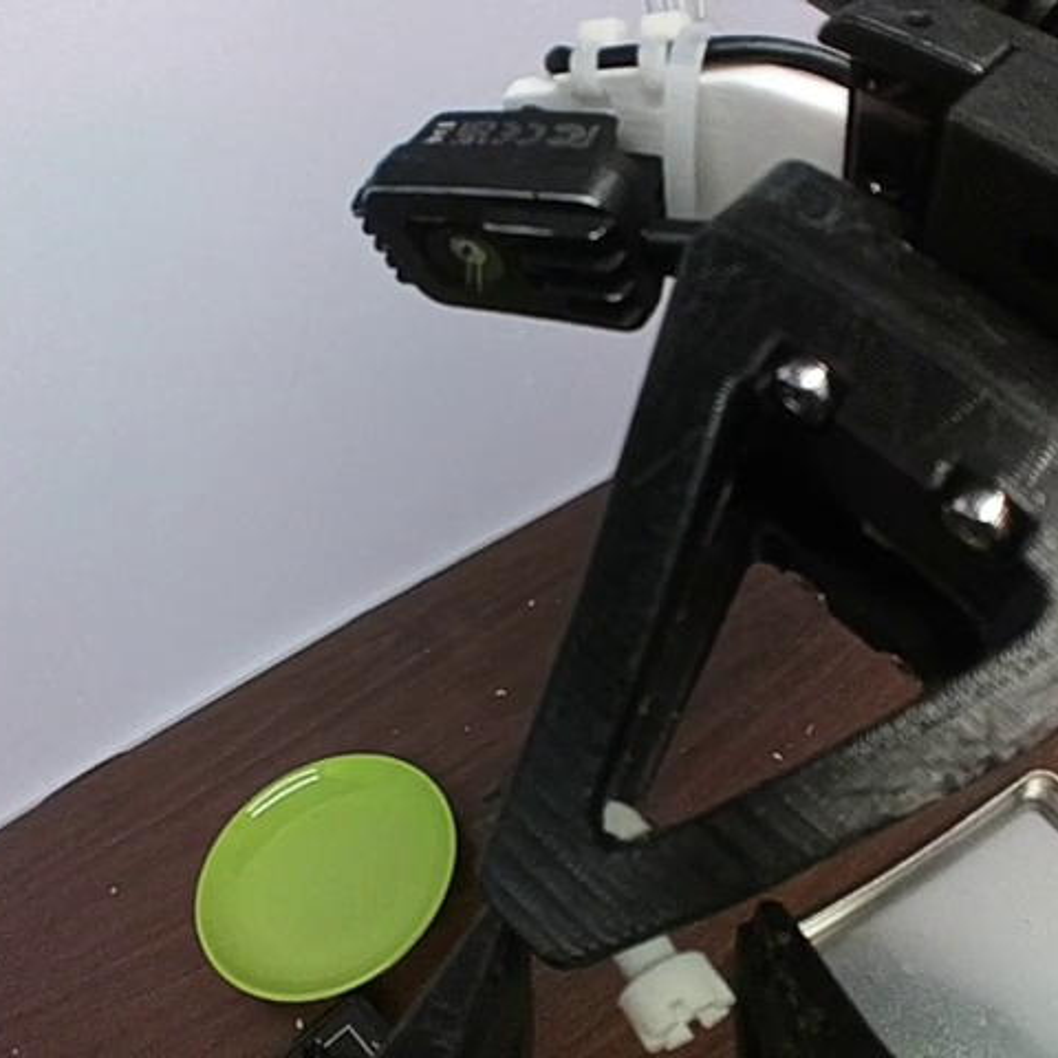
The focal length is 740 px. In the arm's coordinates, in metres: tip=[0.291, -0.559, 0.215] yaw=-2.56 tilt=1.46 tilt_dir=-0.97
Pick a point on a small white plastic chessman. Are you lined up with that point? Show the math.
Small white plastic chessman: pixel (673, 992)
Going straight down, the gripper lands at: (634, 937)
Error right in the picture ≈ 0.007 m
Error up in the picture ≈ -0.017 m
Picture right, in the arm's axes = (cos(yaw), sin(yaw)) = (cos(-2.56), sin(-2.56)) = (-0.836, -0.549)
Picture up, in the arm's axes = (-sin(yaw), cos(yaw)) = (0.549, -0.836)
Move = error right * picture right + error up * picture up = 0.007 * (-0.836, -0.549) + (-0.017) * (0.549, -0.836) = (-0.015, 0.010) m
Goal = tip + move = (0.291, -0.559) + (-0.015, 0.010) = (0.276, -0.549) m
Distance to move = sqrt((-0.015)^2 + 0.010^2) = 0.018 m
Lined up (within 0.02 m)? 0.018 < 0.02, so yes
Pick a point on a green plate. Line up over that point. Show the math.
Green plate: pixel (325, 880)
Going straight down, the gripper lands at: (634, 937)
Error right in the picture ≈ -0.192 m
Error up in the picture ≈ 0.144 m
Picture right, in the arm's axes = (cos(yaw), sin(yaw)) = (cos(-2.56), sin(-2.56)) = (-0.836, -0.549)
Picture up, in the arm's axes = (-sin(yaw), cos(yaw)) = (0.549, -0.836)
Move = error right * picture right + error up * picture up = -0.192 * (-0.836, -0.549) + 0.144 * (0.549, -0.836) = (0.240, -0.015) m
Goal = tip + move = (0.291, -0.559) + (0.240, -0.015) = (0.531, -0.574) m
Distance to move = sqrt(0.240^2 + (-0.015)^2) = 0.240 m
Lined up already (within 0.02 m)? 0.240 >= 0.02, so no
